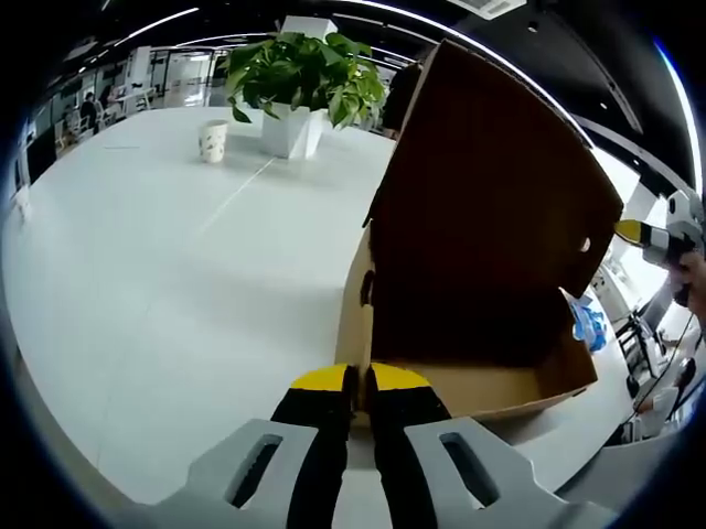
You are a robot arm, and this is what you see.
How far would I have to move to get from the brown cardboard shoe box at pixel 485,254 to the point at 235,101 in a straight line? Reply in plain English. roughly 55.8 centimetres
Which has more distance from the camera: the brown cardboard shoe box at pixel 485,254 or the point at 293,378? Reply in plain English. The brown cardboard shoe box at pixel 485,254 is the more distant one.
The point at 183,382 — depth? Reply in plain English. Looks like 13.0 centimetres.
